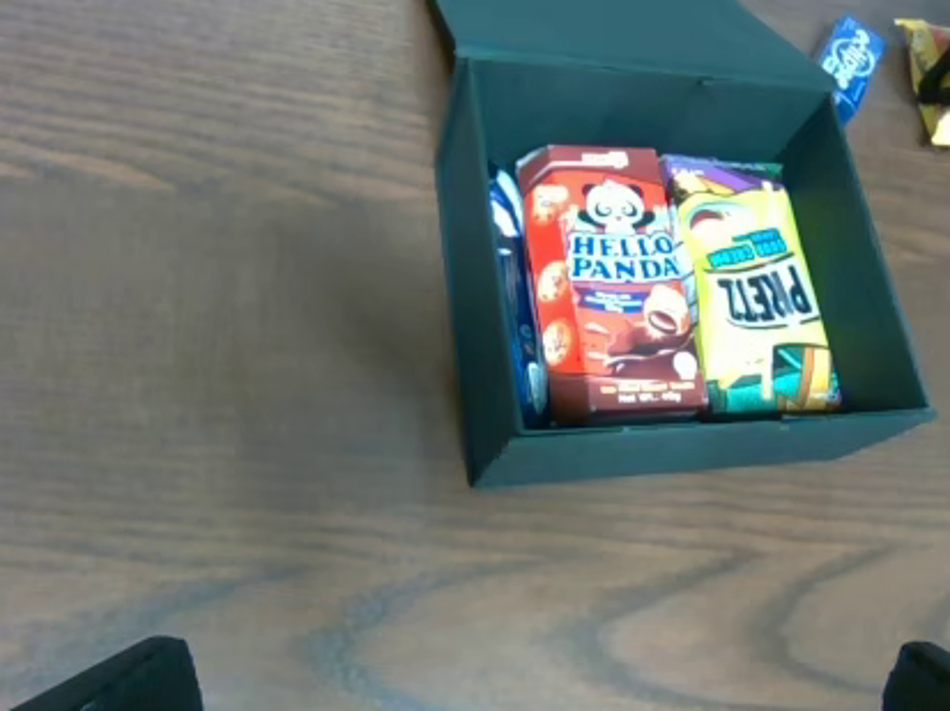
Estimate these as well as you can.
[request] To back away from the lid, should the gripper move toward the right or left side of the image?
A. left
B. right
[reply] A
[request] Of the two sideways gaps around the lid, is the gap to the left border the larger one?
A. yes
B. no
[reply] A
